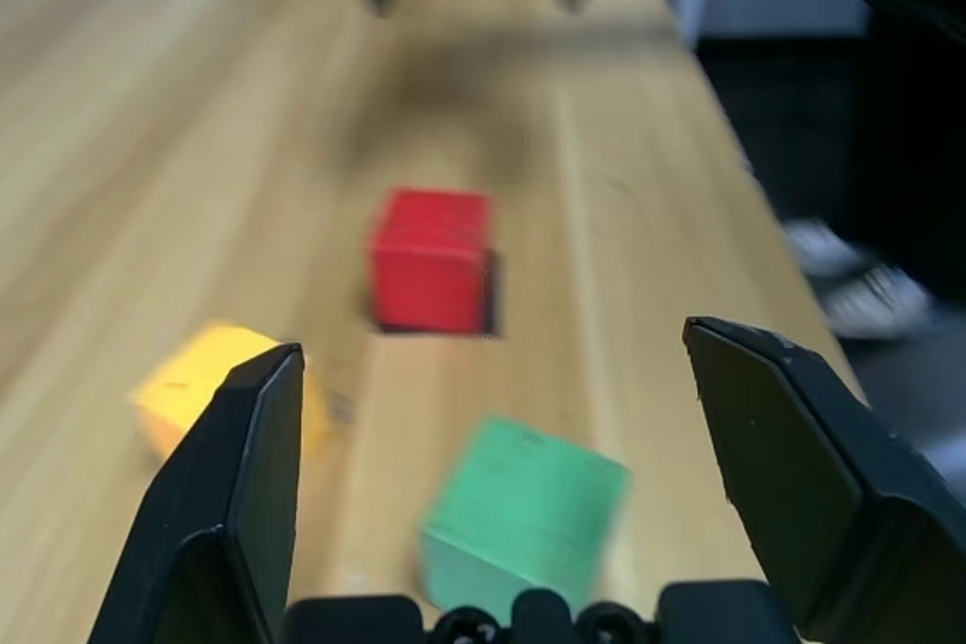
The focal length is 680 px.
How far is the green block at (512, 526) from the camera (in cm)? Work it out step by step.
Physical size: about 4.1 cm
Edges: (436, 500), (600, 557)
Size in the image = sqrt((600 - 436)^2 + (557 - 500)^2) = 174 px
Depth = focal length * physical size / size in the image = 680 * 4.1 / 174 = 16.0 cm
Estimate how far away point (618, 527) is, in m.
0.20
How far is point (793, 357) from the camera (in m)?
0.10
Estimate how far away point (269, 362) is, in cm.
11.0
